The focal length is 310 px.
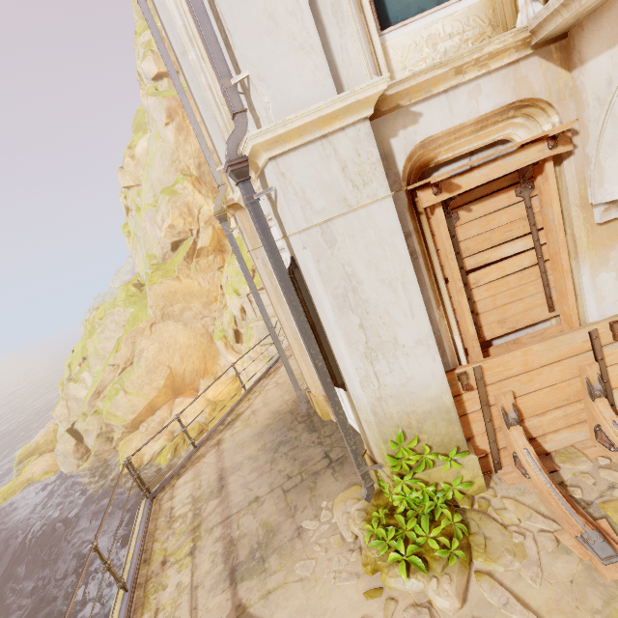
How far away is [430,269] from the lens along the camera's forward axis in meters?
3.55

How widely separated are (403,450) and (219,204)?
4.92 m

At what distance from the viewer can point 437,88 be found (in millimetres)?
2975

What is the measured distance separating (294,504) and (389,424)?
2.36 metres

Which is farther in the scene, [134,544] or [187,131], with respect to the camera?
[187,131]

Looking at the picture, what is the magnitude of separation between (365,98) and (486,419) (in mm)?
3829

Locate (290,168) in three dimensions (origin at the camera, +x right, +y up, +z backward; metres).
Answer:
(-0.18, 1.34, -2.95)

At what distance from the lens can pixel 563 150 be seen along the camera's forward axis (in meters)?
3.10

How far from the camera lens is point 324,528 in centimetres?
423

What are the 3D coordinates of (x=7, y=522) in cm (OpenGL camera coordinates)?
(-2440, -1729, -2498)

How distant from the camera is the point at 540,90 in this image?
9.93 feet

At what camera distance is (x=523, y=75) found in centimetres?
299

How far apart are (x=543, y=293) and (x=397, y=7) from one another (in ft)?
11.6

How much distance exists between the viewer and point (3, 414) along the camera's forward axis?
67.4 meters

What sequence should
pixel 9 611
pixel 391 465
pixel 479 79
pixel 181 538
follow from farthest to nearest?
pixel 9 611
pixel 181 538
pixel 391 465
pixel 479 79

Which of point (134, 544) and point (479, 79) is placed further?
point (134, 544)

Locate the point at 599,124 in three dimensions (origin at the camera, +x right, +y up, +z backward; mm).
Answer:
(2727, 1738, -2904)

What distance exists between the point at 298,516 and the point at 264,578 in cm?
86

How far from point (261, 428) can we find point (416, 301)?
533 cm

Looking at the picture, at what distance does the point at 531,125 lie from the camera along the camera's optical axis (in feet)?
10.7

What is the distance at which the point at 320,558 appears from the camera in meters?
3.89

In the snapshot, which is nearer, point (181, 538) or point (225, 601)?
point (225, 601)

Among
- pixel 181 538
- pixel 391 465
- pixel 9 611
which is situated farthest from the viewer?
pixel 9 611
